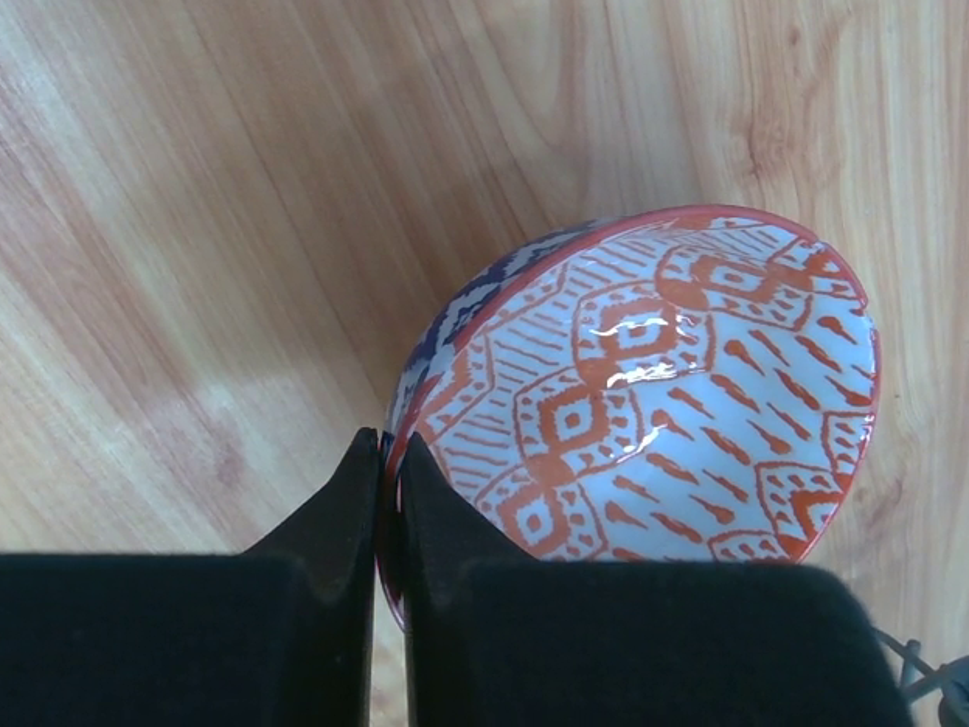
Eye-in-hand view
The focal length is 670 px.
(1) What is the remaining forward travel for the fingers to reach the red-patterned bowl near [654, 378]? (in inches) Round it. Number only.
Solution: 1
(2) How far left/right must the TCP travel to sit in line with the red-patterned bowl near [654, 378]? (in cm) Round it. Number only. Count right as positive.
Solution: 7
